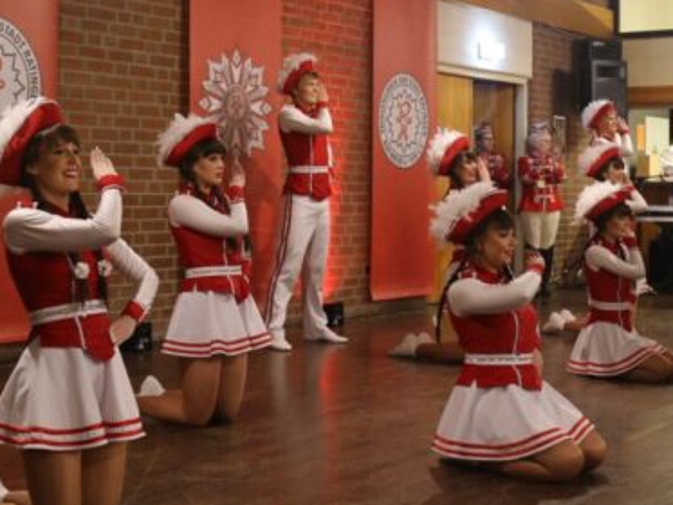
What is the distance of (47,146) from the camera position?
3399 mm

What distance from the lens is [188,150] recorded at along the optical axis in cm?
517

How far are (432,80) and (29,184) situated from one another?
7.06 m

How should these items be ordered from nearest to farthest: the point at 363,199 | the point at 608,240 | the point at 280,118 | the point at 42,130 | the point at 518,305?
the point at 42,130
the point at 518,305
the point at 608,240
the point at 280,118
the point at 363,199

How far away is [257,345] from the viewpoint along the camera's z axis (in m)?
5.28

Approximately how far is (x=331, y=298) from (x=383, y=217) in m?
0.85

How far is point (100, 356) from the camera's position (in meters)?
3.39

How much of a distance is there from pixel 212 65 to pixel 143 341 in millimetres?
1817

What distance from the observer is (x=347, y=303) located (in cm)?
937

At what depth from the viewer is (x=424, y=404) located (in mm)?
5749

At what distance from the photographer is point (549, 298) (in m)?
11.1

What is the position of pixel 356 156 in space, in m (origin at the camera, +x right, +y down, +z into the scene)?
(0.15, -0.72, 9.48)

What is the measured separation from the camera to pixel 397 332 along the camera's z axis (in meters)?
8.50

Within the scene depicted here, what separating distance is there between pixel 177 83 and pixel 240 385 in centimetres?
307

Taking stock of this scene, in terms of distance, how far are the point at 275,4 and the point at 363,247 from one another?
204 cm

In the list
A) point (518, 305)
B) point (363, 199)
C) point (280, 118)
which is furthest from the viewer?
point (363, 199)

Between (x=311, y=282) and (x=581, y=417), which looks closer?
(x=581, y=417)

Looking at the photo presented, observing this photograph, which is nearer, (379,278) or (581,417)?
(581,417)

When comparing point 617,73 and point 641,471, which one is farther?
point 617,73

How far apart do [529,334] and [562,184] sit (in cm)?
821

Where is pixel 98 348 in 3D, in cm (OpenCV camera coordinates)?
(-64, 26, 338)

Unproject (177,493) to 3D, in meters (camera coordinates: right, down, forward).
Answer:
(-0.51, 0.78, 4.08)

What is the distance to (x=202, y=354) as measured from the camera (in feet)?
16.7
